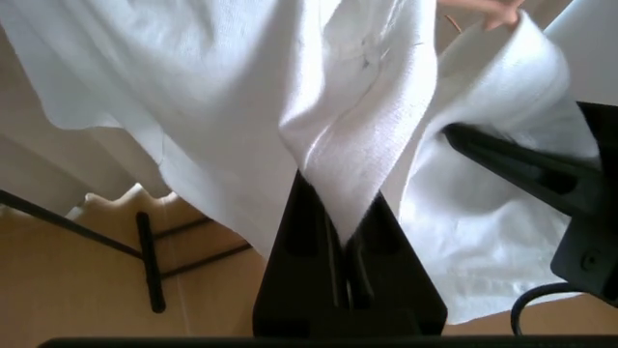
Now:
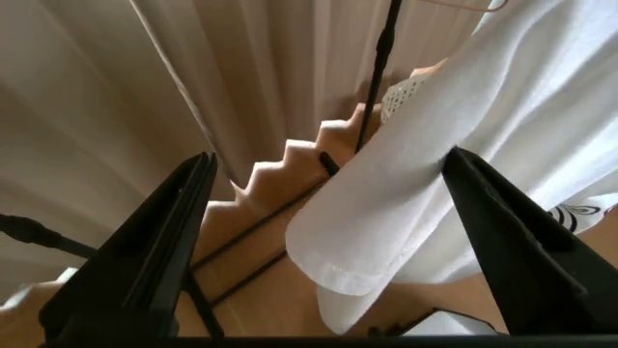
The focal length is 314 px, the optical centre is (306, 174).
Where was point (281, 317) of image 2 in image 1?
[222, 308]
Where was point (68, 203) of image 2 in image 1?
[38, 149]
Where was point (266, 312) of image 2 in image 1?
[210, 299]
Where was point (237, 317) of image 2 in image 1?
[181, 296]
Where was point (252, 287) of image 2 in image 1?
[204, 271]
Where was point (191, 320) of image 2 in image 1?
[139, 286]
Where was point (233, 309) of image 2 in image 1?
[180, 287]
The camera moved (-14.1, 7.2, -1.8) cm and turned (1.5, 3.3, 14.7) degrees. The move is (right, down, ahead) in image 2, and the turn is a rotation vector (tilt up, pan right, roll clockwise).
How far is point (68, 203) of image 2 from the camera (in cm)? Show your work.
Match in image 1: (38, 149)
Lens distortion: small
Corrected for the turn = (38, 149) rotated by (-1.5, -3.3, -14.7) degrees = (9, 231)
Parallax in x = 9 - 68 = -59 px
Pixels from centre = 9 - 306 = -297 px
Depth = (focal length * move right - pixels from centre * move ahead) / parallax = (314 * (-14.1) - (-297) * (-1.8)) / (-59) = (-4427.4 - 534.6) / (-59) = -4962 / (-59) = 84.1 cm
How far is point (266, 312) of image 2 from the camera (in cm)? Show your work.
Match in image 1: (210, 299)
Lens distortion: small
Corrected for the turn = (210, 299) rotated by (-1.5, -3.3, -14.7) degrees = (226, 334)
Parallax in x = 226 - 266 = -40 px
Pixels from centre = 226 - 306 = -80 px
Depth = (focal length * move right - pixels from centre * move ahead) / parallax = (314 * (-14.1) - (-80) * (-1.8)) / (-40) = (-4427.4 - 144) / (-40) = -4571.4 / (-40) = 114.3 cm
